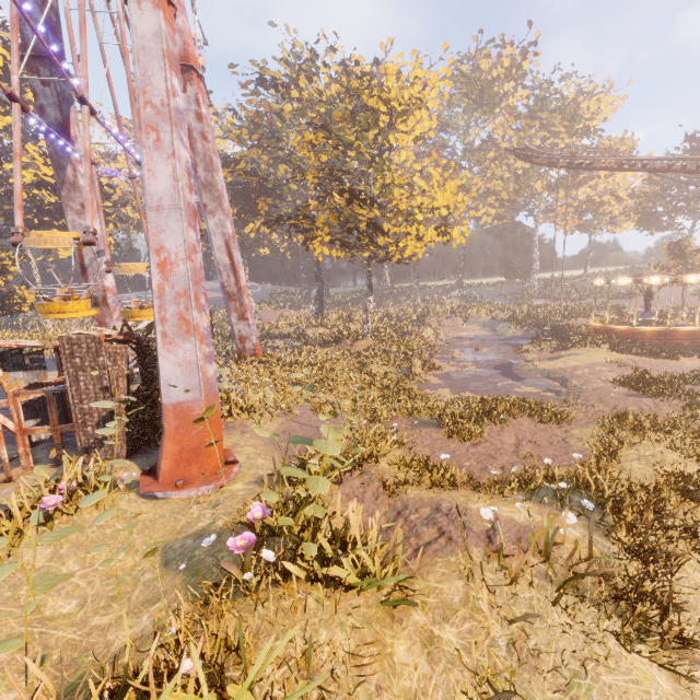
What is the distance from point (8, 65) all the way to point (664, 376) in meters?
51.9

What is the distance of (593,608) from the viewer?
5180 millimetres

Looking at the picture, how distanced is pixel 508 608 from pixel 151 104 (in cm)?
1586

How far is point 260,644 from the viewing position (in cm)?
430

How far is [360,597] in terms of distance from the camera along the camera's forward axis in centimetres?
506

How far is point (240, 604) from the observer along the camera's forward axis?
4930 millimetres

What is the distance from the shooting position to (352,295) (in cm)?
7650

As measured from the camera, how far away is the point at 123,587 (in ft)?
21.1

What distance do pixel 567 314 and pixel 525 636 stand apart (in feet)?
132

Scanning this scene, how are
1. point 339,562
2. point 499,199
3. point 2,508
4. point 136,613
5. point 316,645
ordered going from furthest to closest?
point 499,199 → point 2,508 → point 136,613 → point 339,562 → point 316,645

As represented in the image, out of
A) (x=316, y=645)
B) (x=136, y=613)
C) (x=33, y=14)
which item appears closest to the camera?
(x=316, y=645)

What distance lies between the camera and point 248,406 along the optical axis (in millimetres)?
13805

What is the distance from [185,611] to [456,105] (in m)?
71.6

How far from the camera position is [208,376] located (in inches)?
406

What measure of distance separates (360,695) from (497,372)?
20.3m

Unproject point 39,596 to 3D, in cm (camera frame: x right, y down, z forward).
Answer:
(-538, 428, 607)

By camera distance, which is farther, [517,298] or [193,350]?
[517,298]

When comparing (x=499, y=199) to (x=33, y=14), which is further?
(x=499, y=199)

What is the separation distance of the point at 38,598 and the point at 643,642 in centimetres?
937

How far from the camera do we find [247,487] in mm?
9320

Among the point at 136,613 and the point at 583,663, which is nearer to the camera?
the point at 583,663

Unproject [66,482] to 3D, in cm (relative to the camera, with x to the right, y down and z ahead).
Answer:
(-633, 296, 781)

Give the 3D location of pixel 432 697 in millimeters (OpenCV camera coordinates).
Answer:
(1046, 4399, 4434)
